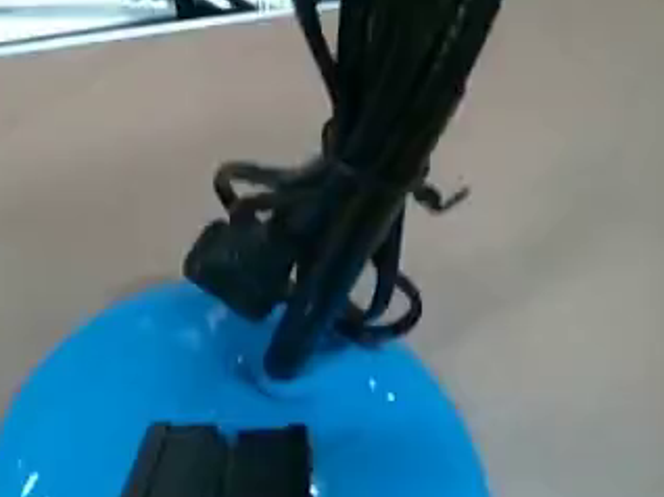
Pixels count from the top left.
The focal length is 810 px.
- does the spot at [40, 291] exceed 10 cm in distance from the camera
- yes
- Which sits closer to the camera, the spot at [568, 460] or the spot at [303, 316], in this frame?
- the spot at [303, 316]
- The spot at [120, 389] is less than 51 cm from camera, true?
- yes
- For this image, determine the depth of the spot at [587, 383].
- approximately 28 cm
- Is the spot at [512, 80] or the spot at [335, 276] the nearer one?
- the spot at [335, 276]
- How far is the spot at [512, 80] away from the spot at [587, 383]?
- approximately 14 cm
